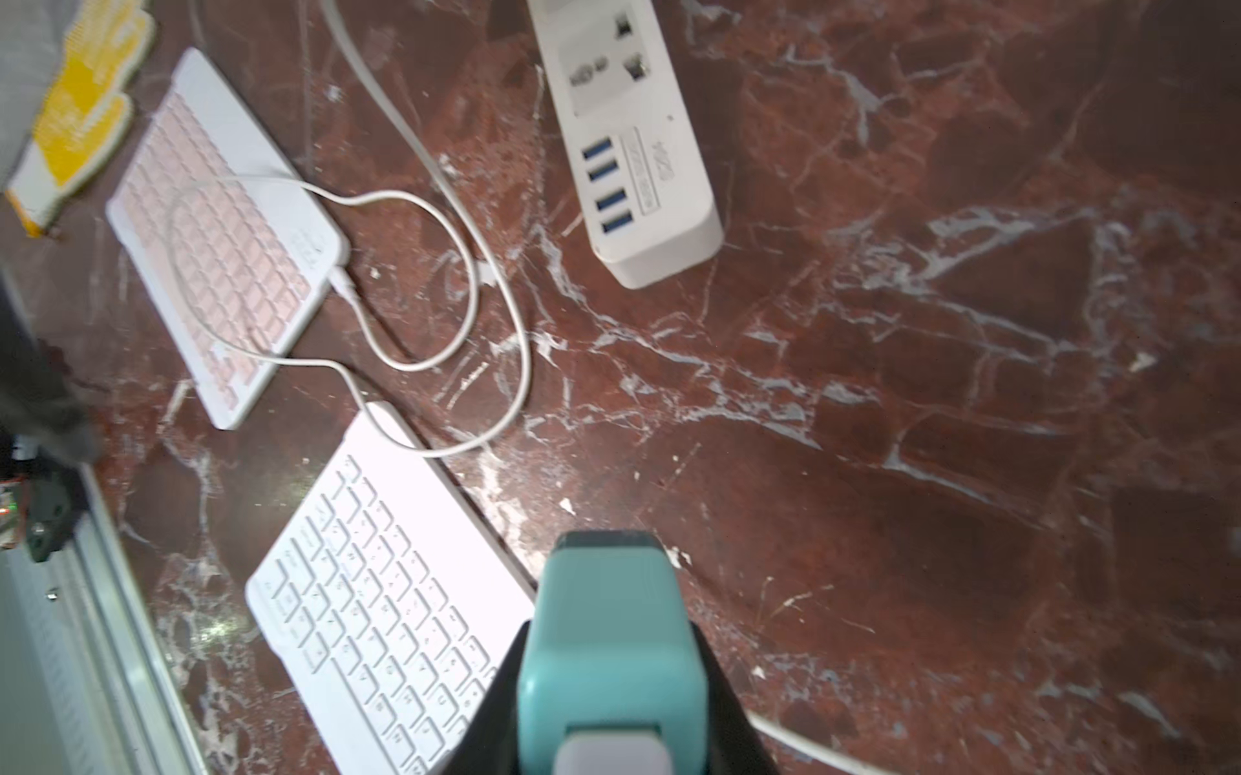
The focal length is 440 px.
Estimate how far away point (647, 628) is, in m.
0.065
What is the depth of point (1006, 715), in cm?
14.2
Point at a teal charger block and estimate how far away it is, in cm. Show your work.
Pixel: (614, 671)
Opposite edges: (525, 653), (698, 653)
Apparent span = 698 − 525 = 173 px
Real span ≈ 2.5 cm
Depth = focal length × real span / apparent span = 440 × 2.5 / 173 = 6.4 cm
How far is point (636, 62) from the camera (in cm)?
17.2
